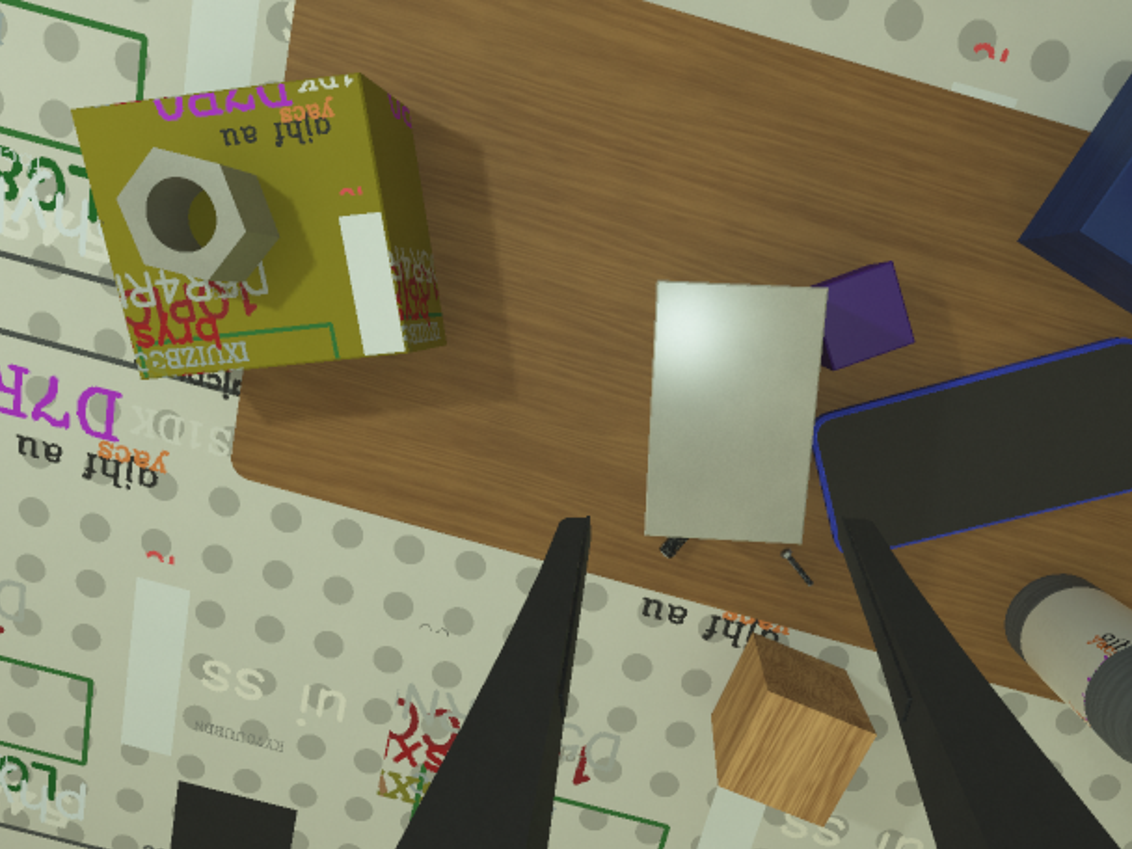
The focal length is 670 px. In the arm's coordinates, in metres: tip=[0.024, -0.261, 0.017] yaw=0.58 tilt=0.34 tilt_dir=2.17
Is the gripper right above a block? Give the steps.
Block: pixel (732, 410)
Spot straight below the gripper: (694, 429)
Error right in the image ≈ 0.012 m
Error up in the image ≈ 0.006 m
Image right, in the arm's axes = (cos(yaw), sin(yaw)) = (cos(0.58), sin(0.58)) = (0.836, 0.548)
Image up, in the arm's axes = (-sin(yaw), cos(yaw)) = (-0.548, 0.836)
Move = error right * image right + error up * image up = 0.012 * (0.836, 0.548) + 0.006 * (-0.548, 0.836) = (0.007, 0.012) m
Goal = tip + move = (0.024, -0.261) + (0.007, 0.012) = (0.031, -0.249) m
Distance to move = sqrt(0.007^2 + 0.012^2) = 0.014 m
Lined up (within 0.02 m)? 0.014 < 0.02, so yes
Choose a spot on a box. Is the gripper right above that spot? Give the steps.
Box: pixel (321, 211)
Spot straight below the gripper: (694, 429)
Error right in the image ≈ -0.135 m
Error up in the image ≈ 0.075 m
Image right, in the arm's axes = (cos(yaw), sin(yaw)) = (cos(0.58), sin(0.58)) = (0.836, 0.548)
Image up, in the arm's axes = (-sin(yaw), cos(yaw)) = (-0.548, 0.836)
Move = error right * image right + error up * image up = -0.135 * (0.836, 0.548) + 0.075 * (-0.548, 0.836) = (-0.154, -0.011) m
Goal = tip + move = (0.024, -0.261) + (-0.154, -0.011) = (-0.130, -0.272) m
Distance to move = sqrt((-0.154)^2 + (-0.011)^2) = 0.154 m
Lined up (within 0.02 m)? 0.154 >= 0.02, so no
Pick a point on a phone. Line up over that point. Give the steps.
Phone: pixel (991, 445)
Spot straight below the gripper: (694, 429)
Error right in the image ≈ 0.131 m
Error up in the image ≈ -0.020 m
Image right, in the arm's axes = (cos(yaw), sin(yaw)) = (cos(0.58), sin(0.58)) = (0.836, 0.548)
Image up, in the arm's axes = (-sin(yaw), cos(yaw)) = (-0.548, 0.836)
Move = error right * image right + error up * image up = 0.131 * (0.836, 0.548) + (-0.020) * (-0.548, 0.836) = (0.120, 0.055) m
Goal = tip + move = (0.024, -0.261) + (0.120, 0.055) = (0.144, -0.206) m
Distance to move = sqrt(0.120^2 + 0.055^2) = 0.132 m
Already lined up (within 0.02 m)? 0.132 >= 0.02, so no
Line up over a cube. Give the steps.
Cube: pixel (864, 315)
Spot straight below the gripper: (694, 429)
Error right in the image ≈ 0.066 m
Error up in the image ≈ 0.037 m
Image right, in the arm's axes = (cos(yaw), sin(yaw)) = (cos(0.58), sin(0.58)) = (0.836, 0.548)
Image up, in the arm's axes = (-sin(yaw), cos(yaw)) = (-0.548, 0.836)
Move = error right * image right + error up * image up = 0.066 * (0.836, 0.548) + 0.037 * (-0.548, 0.836) = (0.035, 0.067) m
Goal = tip + move = (0.024, -0.261) + (0.035, 0.067) = (0.059, -0.194) m
Distance to move = sqrt(0.035^2 + 0.067^2) = 0.076 m
Already lined up (within 0.02 m)? 0.076 >= 0.02, so no
